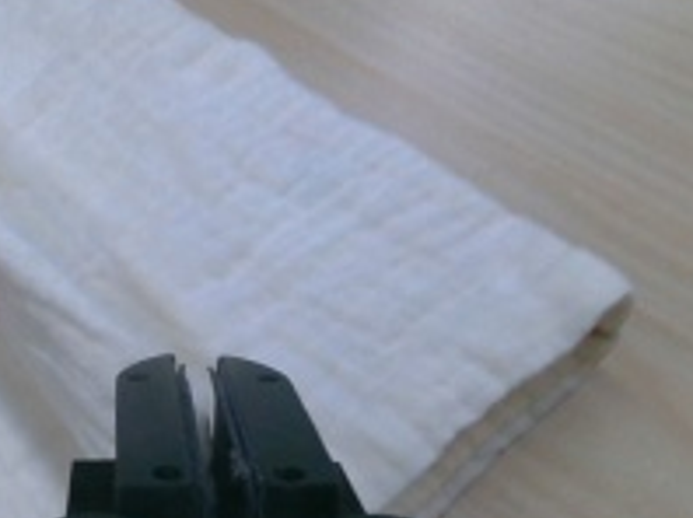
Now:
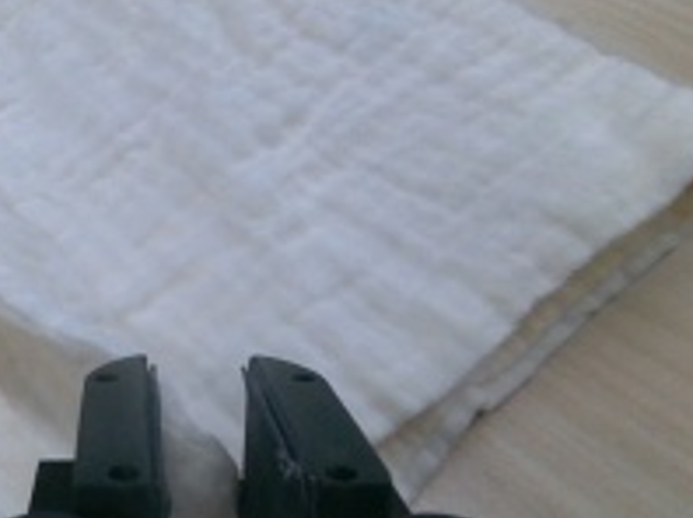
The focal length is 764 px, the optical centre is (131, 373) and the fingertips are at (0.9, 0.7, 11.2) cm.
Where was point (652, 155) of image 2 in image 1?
[556, 305]
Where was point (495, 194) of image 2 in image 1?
[421, 330]
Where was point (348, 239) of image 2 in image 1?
[289, 365]
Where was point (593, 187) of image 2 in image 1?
[506, 330]
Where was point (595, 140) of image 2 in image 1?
[508, 288]
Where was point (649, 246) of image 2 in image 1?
[552, 389]
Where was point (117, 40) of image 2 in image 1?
[82, 178]
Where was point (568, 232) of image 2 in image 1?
[486, 370]
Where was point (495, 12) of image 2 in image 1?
[420, 168]
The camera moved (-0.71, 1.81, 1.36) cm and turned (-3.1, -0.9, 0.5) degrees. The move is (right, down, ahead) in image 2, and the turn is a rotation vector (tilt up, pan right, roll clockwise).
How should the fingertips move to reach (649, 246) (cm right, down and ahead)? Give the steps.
Match in image 1: (552, 389)
Lens distortion: small
Corrected for the turn = (552, 389) rotated by (3.1, 0.9, -0.5) degrees = (568, 344)
Shift in y = 344 − 246 = 98 px
Pixels from centre = 344 − 373 = -29 px
Depth = (focal length × move down − pixels from centre × move ahead) ÷ shift = (764 × 1.81 − (-29) × 1.36) ÷ 98 = (1382.84 − (-39.44)) ÷ 98 = 1422.28 ÷ 98 = 14.5 cm
Right of the camera = (x − centre x) × depth ÷ focal length = (649 − 131) × 14.5 ÷ 764 = 9.8 cm
Down from the camera = (y − centre y) × depth ÷ focal length = (246 − 373) × 14.5 ÷ 764 = -2.4 cm
From the fingertips = (right, down, depth) − fingertips = (9.8, -2.4, 14.5) − (0.9, 0.7, 11.2) = (8.9, -3.1, 3.3) cm
Is that point where the fingertips would close? no
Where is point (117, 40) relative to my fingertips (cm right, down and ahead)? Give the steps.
Match in image 1: (82, 178)
Lens distortion: small
Corrected for the turn = (82, 178) rotated by (3.1, 0.9, -0.5) degrees = (91, 134)
Shift in y = 134 − 40 = 94 px
Pixels from centre = 134 − 373 = -239 px
Depth = (focal length × move down − pixels from centre × move ahead) ÷ shift = (764 × 1.81 − (-239) × 1.36) ÷ 94 = (1382.84 − (-325.04)) ÷ 94 = 1707.88 ÷ 94 = 18.2 cm
Right of the camera = (x − centre x) × depth ÷ focal length = (117 − 131) × 18.2 ÷ 764 = -0.3 cm
Down from the camera = (y − centre y) × depth ÷ focal length = (40 − 373) × 18.2 ÷ 764 = -7.9 cm
From the fingertips = (right, down, depth) − fingertips = (-0.3, -7.9, 18.2) − (0.9, 0.7, 11.2) = (-1.2, -8.6, 7.0) cm
Is that point where the fingertips would close? no
